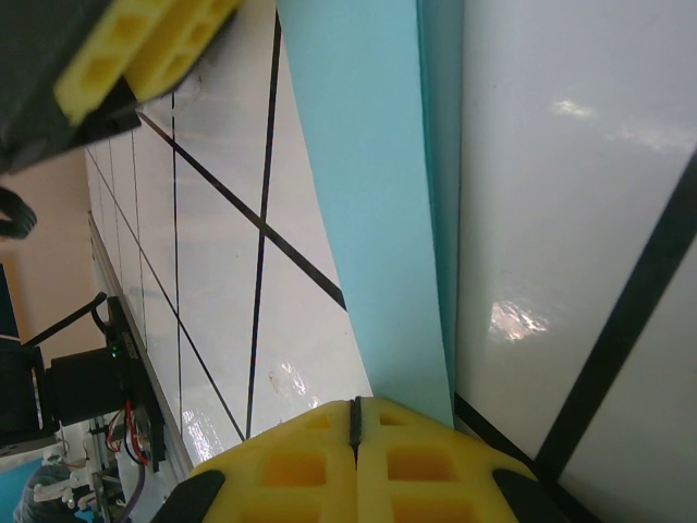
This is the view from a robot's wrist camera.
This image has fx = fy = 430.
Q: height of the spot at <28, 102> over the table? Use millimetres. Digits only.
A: 55
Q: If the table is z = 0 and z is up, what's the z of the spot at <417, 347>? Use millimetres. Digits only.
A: 0
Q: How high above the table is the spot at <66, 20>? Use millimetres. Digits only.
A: 49
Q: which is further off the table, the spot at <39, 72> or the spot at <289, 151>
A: spot at <39, 72>
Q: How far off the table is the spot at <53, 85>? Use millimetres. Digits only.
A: 52
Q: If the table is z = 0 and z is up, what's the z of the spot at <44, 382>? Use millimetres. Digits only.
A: 75
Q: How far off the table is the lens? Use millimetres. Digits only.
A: 57
